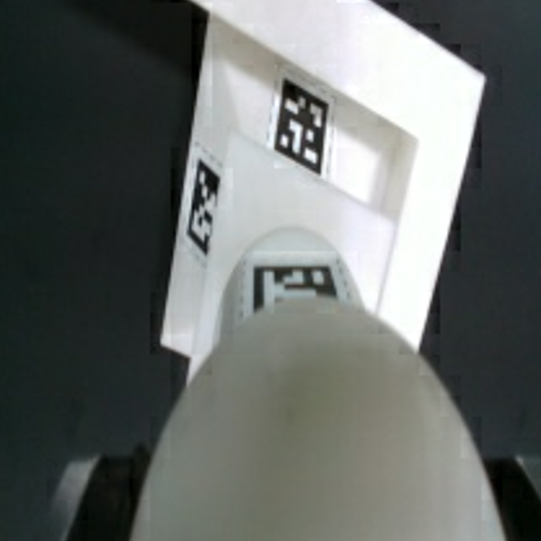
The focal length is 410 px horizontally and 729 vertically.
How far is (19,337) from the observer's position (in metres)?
0.199

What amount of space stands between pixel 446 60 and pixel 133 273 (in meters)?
0.146

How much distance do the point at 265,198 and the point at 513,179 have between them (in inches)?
5.42

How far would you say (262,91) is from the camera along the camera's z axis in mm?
170

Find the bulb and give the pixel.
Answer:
(296, 410)

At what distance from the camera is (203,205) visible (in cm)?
17.9

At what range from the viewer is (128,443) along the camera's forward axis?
0.211m

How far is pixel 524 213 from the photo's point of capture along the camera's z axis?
20.0 centimetres

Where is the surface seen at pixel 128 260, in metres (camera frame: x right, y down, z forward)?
(-0.067, -0.003, 0.195)

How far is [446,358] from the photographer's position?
21.2 centimetres

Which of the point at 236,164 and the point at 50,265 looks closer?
the point at 236,164

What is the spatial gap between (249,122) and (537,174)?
141mm

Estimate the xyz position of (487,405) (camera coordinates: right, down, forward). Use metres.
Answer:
(0.116, 0.041, 0.218)

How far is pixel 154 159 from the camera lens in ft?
0.613

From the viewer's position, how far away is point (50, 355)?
0.201 m

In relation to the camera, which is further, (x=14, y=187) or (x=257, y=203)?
(x=14, y=187)

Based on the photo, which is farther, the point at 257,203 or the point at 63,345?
the point at 63,345

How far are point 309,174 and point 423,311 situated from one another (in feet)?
0.237
